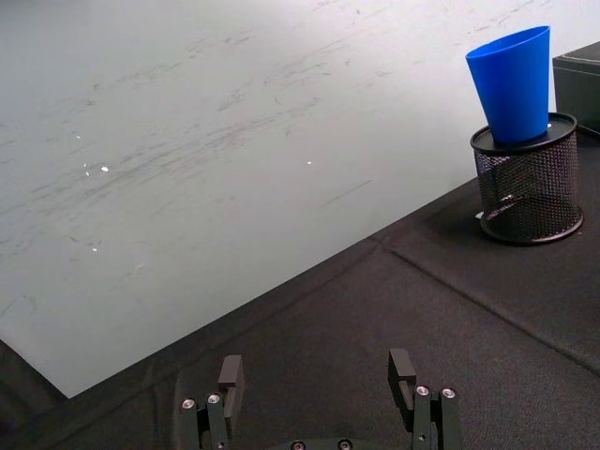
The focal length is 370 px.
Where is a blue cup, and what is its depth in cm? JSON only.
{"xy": [509, 67], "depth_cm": 29.3}
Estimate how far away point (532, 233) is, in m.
0.339
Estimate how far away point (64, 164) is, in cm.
58.2
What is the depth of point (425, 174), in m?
0.789
